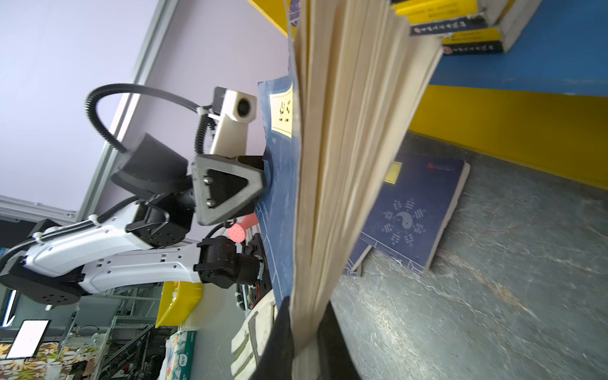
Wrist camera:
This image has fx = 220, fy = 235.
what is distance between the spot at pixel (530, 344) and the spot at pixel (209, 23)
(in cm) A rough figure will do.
roughly 72 cm
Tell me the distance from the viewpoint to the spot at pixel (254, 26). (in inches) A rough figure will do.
The spot at pixel (254, 26) sits about 21 in away.
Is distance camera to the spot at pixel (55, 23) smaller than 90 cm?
yes
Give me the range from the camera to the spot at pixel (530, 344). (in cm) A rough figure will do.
I'd say 19 cm.
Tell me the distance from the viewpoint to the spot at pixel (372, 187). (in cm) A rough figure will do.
Close to 7 cm.
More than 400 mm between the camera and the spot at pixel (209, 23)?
yes
